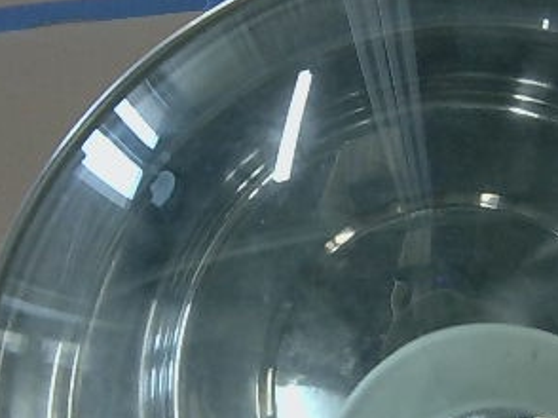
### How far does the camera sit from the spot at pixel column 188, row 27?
About 21.4 cm from the camera.

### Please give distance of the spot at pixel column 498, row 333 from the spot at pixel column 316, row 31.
Looks like 9.3 cm.

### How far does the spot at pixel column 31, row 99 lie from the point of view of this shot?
Estimated at 36.0 cm.

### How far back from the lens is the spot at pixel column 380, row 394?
16.5 cm, roughly.

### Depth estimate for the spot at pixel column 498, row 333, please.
That's 16.1 cm.

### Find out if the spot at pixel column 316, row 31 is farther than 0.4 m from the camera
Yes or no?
No

